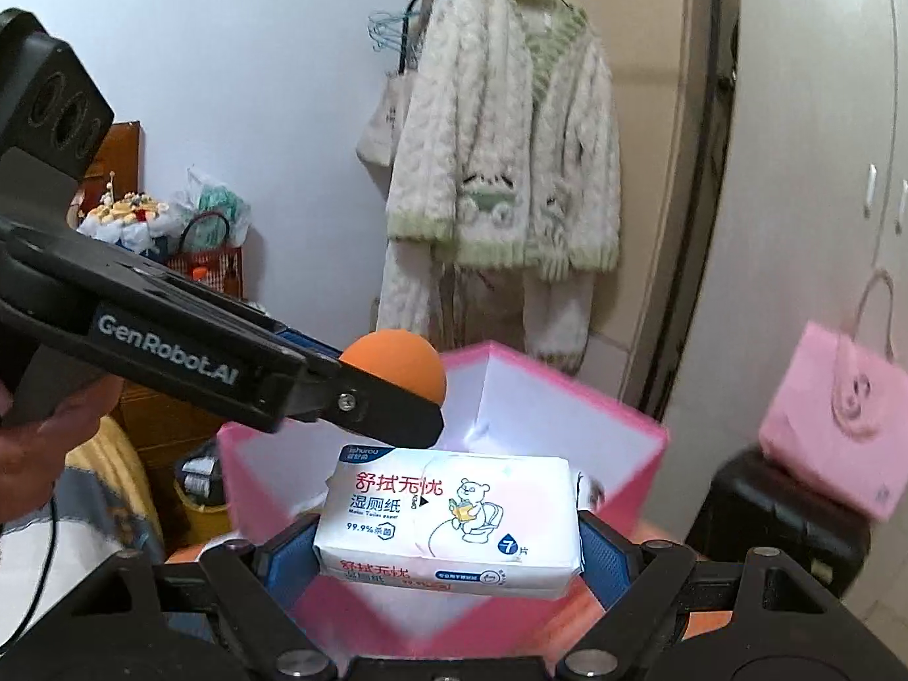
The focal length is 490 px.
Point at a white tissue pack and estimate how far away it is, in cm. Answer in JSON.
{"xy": [426, 520], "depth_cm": 12.6}
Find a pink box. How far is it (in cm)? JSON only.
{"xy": [506, 404], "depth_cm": 48.3}
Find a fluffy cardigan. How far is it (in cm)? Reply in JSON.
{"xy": [506, 176], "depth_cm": 87.3}
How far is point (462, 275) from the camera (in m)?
1.475
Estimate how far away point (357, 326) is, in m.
1.597
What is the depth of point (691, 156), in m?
0.963
